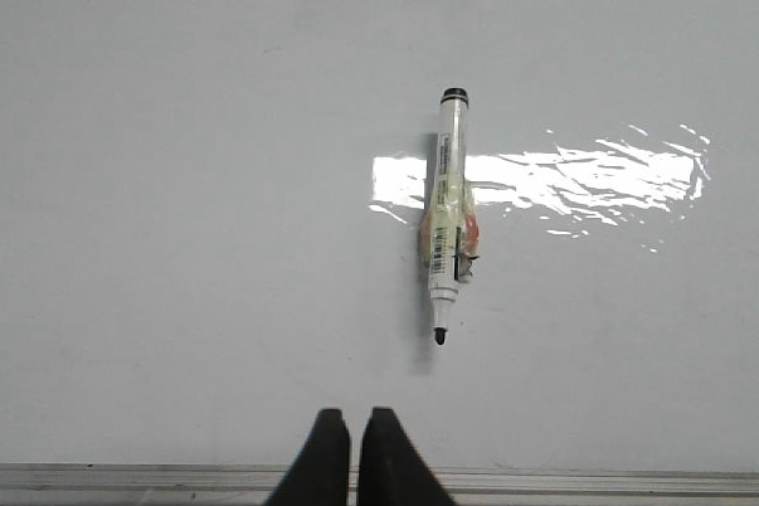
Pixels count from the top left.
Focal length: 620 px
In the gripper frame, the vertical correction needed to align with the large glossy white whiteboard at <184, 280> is 4.0cm down.
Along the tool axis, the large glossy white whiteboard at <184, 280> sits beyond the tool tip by 19.8cm.
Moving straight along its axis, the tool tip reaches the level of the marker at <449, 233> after 19.1cm.
